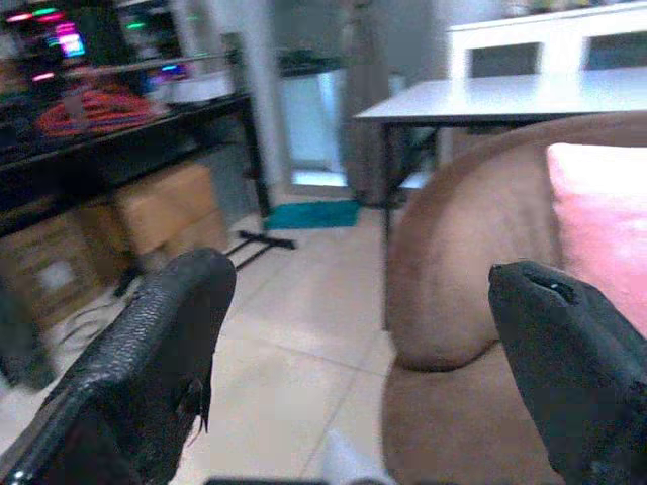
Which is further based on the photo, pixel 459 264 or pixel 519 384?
pixel 459 264

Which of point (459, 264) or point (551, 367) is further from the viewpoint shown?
point (459, 264)

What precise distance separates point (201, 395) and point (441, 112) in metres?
0.990

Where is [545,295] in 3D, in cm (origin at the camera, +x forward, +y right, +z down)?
(7.5, 3.9, 0.9)

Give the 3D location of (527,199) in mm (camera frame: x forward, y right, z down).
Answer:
(724, 346, -78)

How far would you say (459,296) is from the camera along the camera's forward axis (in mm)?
668

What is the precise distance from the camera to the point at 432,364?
69.4 cm

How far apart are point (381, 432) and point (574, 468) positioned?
25.37 inches

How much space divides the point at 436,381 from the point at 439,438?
0.108 meters

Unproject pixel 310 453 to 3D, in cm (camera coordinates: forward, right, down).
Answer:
(100.2, -4.6, 50.9)

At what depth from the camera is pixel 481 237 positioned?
0.693 meters

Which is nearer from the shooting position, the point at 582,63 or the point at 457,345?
the point at 457,345

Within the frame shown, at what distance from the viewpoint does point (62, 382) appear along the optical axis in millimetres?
62

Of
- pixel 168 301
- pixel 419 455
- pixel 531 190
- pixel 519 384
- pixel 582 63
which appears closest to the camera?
pixel 168 301

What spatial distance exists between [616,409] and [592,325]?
13mm

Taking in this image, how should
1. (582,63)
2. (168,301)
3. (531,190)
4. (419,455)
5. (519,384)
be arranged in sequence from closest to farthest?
(168,301), (519,384), (419,455), (531,190), (582,63)

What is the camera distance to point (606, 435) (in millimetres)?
64

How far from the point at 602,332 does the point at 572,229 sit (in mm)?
638

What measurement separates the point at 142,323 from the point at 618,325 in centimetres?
7.7

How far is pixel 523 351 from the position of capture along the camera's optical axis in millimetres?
87

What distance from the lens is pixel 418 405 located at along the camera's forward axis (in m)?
0.653

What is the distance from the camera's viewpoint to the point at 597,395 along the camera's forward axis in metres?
0.065

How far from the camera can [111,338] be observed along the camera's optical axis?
0.208 feet
